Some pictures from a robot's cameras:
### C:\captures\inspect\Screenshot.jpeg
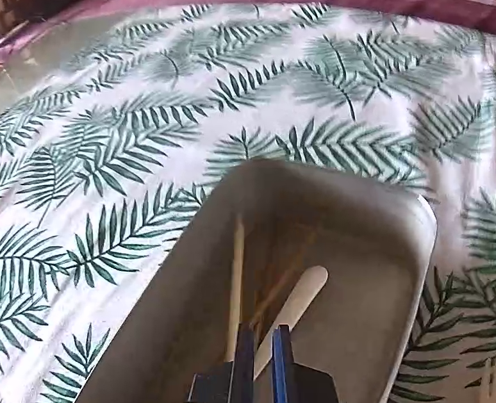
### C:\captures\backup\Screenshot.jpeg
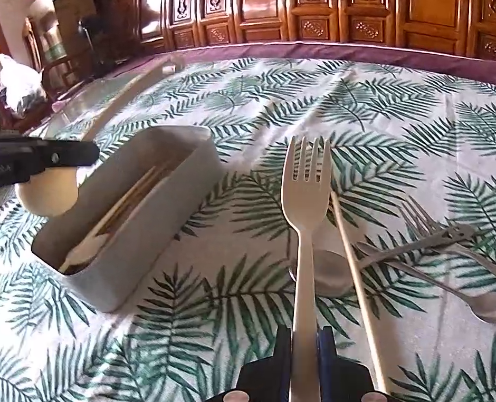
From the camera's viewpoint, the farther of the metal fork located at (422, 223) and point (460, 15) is point (460, 15).
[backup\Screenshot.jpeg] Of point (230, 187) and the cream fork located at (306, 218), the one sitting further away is point (230, 187).
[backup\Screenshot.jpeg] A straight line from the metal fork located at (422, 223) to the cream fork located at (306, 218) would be 6.0 inches long.
